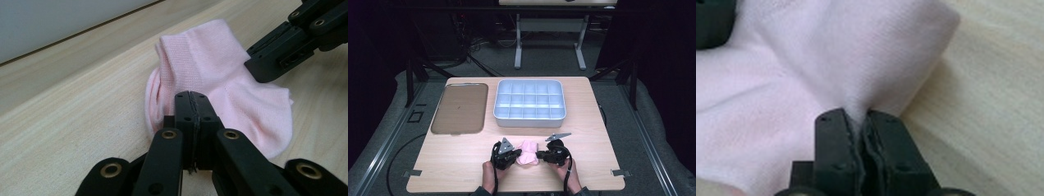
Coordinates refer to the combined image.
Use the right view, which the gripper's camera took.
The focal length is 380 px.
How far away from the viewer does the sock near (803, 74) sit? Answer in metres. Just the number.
0.100
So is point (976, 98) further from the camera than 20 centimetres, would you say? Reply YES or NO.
NO
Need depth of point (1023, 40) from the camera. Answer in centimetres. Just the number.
12.2
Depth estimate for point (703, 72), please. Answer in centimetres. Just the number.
11.0
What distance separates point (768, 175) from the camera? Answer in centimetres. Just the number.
9.2
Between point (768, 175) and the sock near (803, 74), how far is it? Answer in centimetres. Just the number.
2.8
